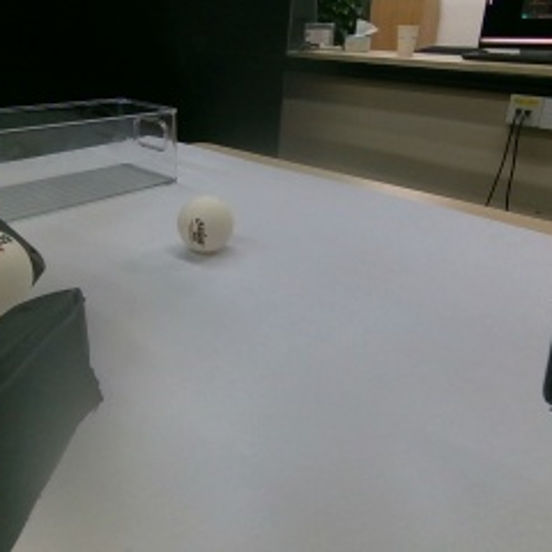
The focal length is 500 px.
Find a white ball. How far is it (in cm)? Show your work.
Pixel: (205, 221)
Edges: (178, 224), (233, 224)
Span in the image = 233 - 178 = 55 px
Physical span: about 3.7 cm
Distance from the camera = focal length * physical span / span in the image = 500 * 3.7 / 55 = 33.6 cm
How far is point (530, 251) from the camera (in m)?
0.374
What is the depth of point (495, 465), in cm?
18.8
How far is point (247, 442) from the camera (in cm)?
19.7
